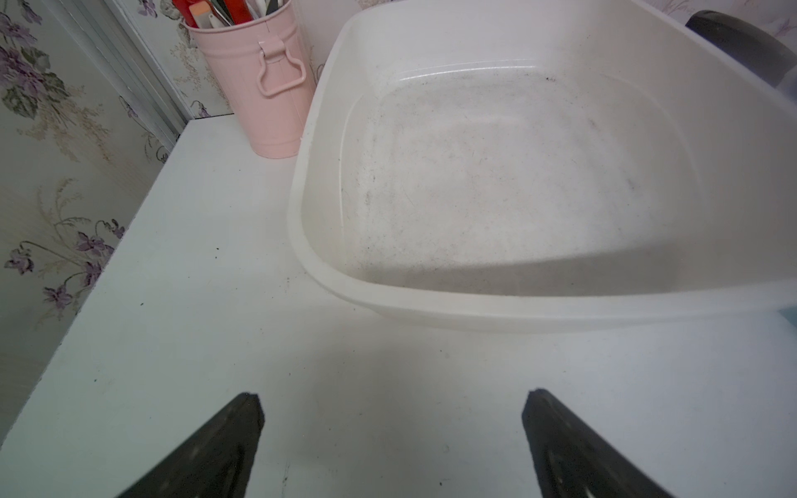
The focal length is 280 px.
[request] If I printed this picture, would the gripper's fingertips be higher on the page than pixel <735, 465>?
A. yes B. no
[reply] A
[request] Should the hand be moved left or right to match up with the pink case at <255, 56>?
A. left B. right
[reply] A
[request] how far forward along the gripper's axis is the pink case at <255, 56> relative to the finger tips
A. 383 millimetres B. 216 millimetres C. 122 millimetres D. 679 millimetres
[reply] B
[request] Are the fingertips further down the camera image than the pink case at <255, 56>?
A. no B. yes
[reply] B
